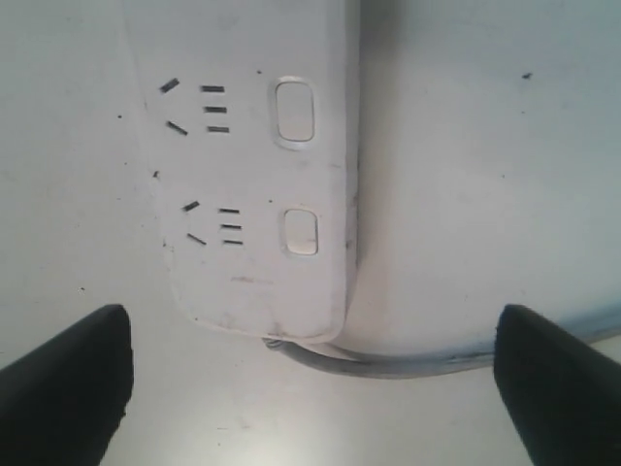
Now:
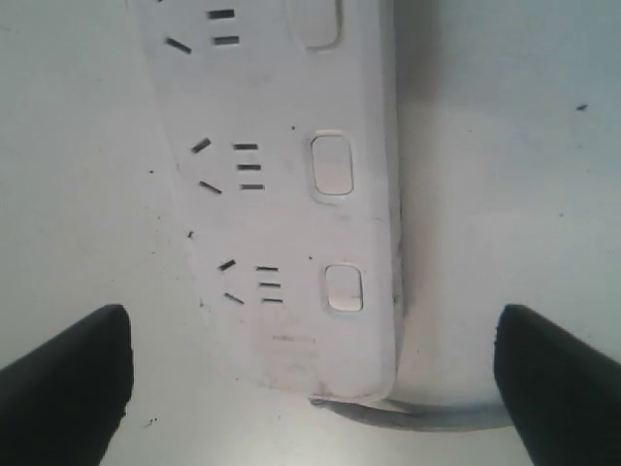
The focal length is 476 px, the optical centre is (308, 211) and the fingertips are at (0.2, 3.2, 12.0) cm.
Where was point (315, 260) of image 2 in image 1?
[275, 203]
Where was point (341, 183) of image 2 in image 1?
[302, 130]
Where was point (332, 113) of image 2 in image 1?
[296, 60]
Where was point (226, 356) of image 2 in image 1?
[187, 297]
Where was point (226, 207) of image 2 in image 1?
[191, 148]
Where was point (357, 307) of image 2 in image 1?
[313, 250]
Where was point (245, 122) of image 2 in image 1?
[213, 65]
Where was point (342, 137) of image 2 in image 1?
[305, 84]
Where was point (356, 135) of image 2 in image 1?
[318, 83]
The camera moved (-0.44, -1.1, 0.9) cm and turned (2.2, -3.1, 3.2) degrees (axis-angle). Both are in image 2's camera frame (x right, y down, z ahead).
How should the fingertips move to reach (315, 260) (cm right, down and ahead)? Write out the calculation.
Match in image 1: (275, 203)
Lens distortion: small
With the camera's turn undone = (275, 203) rotated by (-2.2, 3.1, -3.2) degrees = (301, 222)
Shift in y = 222 - 260 = -38 px
Pixels from centre = 222 - 211 = 11 px
Depth = (focal length * move down - pixels from centre * move ahead) / shift = (476 * (-1.1) - 11 * 0.9) / (-38) = (-523.6 - 9.9) / (-38) = -533.5 / (-38) = 14.0 cm
Right of the camera = (x - centre x) * depth / focal length = (315 - 308) * 14.0 / 476 = 0.2 cm
Down from the camera = (y - centre y) * depth / focal length = (260 - 211) * 14.0 / 476 = 1.4 cm
From the fingertips = (right, down, depth) - fingertips = (0.2, 1.4, 14.0) - (0.2, 3.2, 12.0) = (0.0, -1.8, 2.0) cm
Is that point where the fingertips would close? no
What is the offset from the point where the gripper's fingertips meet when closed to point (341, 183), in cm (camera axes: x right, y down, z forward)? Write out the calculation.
Match in image 1: (302, 130)
Lens distortion: small
With the camera's turn undone = (302, 130) rotated by (-2.2, 3.1, -3.2) degrees = (324, 148)
Shift in y = 148 - 183 = -35 px
Pixels from centre = 148 - 211 = -63 px
Depth = (focal length * move down - pixels from centre * move ahead) / shift = (476 * (-1.1) - (-63) * 0.9) / (-35) = (-523.6 - (-56.7)) / (-35) = -466.9 / (-35) = 13.3 cm
Right of the camera = (x - centre x) * depth / focal length = (341 - 308) * 13.3 / 476 = 0.9 cm
Down from the camera = (y - centre y) * depth / focal length = (183 - 211) * 13.3 / 476 = -0.8 cm
From the fingertips = (right, down, depth) - fingertips = (0.9, -0.8, 13.3) - (0.2, 3.2, 12.0) = (0.7, -4.0, 1.3) cm
Is that point where the fingertips would close? no
